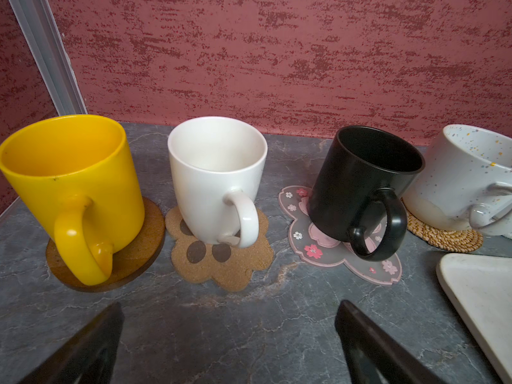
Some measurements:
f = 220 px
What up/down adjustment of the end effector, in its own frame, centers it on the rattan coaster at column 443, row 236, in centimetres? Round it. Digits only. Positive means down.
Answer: 8
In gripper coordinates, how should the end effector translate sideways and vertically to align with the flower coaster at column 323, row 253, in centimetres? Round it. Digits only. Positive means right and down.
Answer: 11, 8
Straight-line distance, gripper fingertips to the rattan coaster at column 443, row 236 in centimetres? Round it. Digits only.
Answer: 31
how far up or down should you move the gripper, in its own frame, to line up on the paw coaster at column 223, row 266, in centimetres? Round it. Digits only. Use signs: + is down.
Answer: 7
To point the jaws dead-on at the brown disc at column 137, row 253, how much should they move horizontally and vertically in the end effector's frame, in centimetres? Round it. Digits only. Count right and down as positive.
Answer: -9, 6
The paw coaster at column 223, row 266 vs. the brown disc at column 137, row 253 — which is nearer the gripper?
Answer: paw coaster
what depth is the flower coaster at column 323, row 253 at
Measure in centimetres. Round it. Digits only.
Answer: 24
